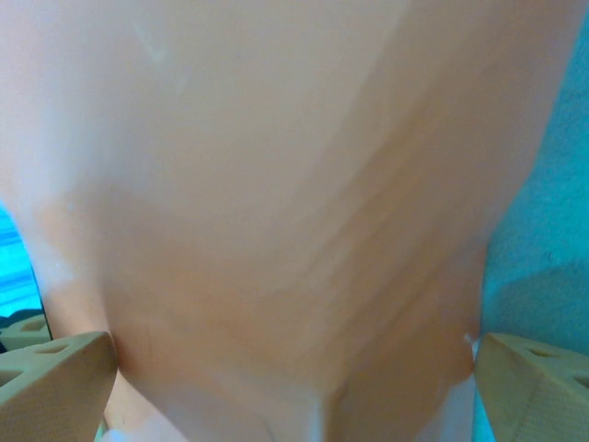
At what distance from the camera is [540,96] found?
75 mm

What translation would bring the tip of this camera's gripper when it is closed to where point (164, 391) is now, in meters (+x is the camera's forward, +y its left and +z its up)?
(0.004, 0.035, -0.013)

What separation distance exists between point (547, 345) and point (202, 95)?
9.2 centimetres

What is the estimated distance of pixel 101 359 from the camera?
8.9 cm

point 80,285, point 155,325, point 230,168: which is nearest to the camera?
point 230,168

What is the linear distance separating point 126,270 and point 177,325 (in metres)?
0.02

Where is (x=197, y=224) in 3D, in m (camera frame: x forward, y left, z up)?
(0.071, 0.019, -0.001)

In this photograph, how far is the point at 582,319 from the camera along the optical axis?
0.08 meters

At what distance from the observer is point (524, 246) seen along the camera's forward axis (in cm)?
8.7

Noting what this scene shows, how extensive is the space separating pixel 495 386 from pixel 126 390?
0.348 ft

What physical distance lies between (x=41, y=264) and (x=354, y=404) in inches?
4.84

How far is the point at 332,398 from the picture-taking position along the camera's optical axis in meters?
0.07

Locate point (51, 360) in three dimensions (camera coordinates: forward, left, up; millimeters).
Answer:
(75, 51, -30)

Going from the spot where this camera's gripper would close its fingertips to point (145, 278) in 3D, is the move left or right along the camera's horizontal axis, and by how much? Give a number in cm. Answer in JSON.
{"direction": "left", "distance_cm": 3.6}

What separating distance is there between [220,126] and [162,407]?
3.23 inches

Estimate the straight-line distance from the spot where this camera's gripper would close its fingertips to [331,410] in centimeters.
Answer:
2.6

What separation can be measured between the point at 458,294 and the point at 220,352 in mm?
57

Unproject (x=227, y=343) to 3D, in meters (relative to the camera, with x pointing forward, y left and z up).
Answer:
(0.076, 0.014, -0.026)

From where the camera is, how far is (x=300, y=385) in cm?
6.9

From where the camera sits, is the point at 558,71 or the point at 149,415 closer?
the point at 558,71

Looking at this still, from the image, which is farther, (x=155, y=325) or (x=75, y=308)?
(x=75, y=308)

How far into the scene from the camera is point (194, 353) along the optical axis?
0.08m

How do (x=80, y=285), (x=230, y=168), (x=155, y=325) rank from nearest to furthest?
(x=230, y=168) < (x=155, y=325) < (x=80, y=285)

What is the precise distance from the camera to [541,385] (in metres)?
0.07

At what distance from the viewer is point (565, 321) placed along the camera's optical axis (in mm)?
84

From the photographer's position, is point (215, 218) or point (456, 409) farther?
point (456, 409)

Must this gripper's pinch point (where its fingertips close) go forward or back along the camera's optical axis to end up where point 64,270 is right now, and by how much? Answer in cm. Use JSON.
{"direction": "forward", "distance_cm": 2.4}
